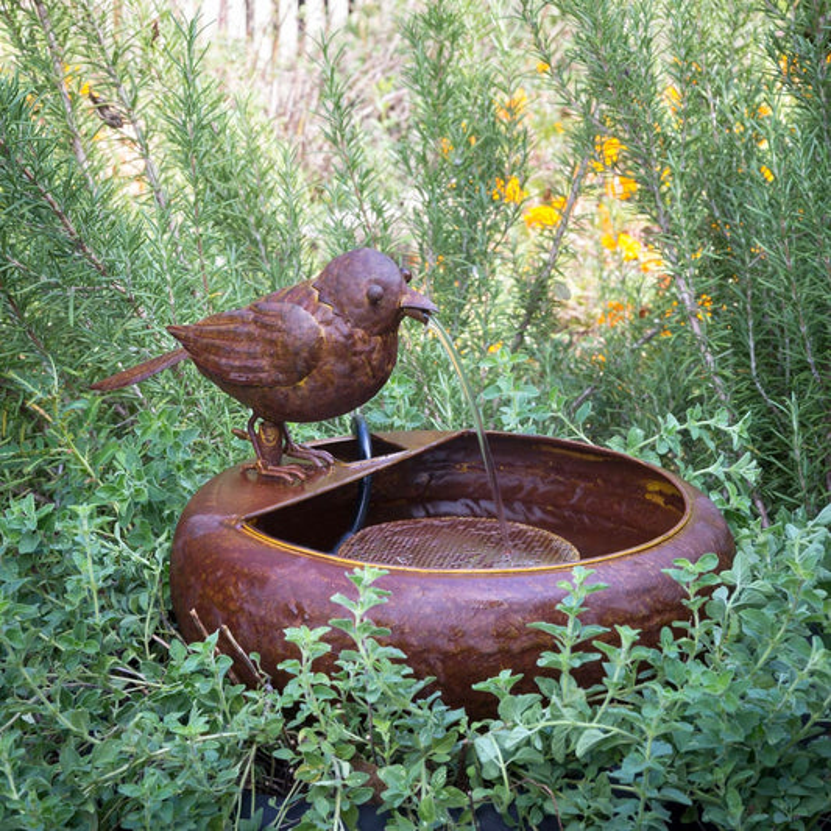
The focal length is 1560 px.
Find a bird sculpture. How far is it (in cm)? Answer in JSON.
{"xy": [301, 351], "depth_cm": 90.3}
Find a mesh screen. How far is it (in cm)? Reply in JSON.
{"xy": [457, 544], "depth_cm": 101.2}
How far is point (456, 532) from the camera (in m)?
1.023
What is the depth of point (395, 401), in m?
1.173
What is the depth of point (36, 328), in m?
1.077
